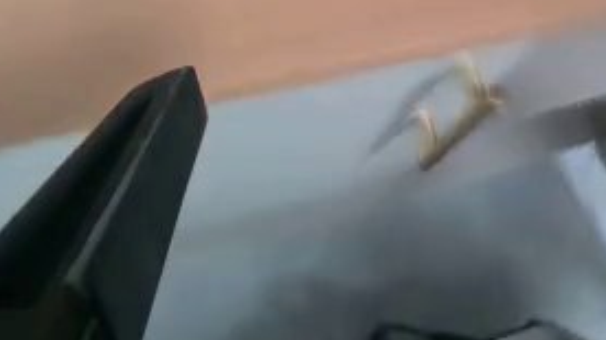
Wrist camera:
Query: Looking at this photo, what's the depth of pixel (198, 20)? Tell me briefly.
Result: Pixel (198, 20) sits 27.3 centimetres from the camera.
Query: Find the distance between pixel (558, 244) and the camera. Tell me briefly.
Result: Pixel (558, 244) lies at roughly 111.4 centimetres from the camera.
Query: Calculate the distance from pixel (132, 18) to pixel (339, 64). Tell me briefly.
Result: The distance separating pixel (132, 18) and pixel (339, 64) is roughly 7.7 centimetres.
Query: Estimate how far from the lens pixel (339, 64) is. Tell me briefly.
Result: Pixel (339, 64) sits 27.4 centimetres from the camera.
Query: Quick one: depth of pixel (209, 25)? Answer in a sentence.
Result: As far as I can tell, pixel (209, 25) is 27.3 centimetres from the camera.
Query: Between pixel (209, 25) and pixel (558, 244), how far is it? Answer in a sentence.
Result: The vector from pixel (558, 244) to pixel (209, 25) has a length of 96.8 centimetres.
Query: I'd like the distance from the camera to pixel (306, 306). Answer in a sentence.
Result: In this image, the depth of pixel (306, 306) is roughly 103.9 centimetres.
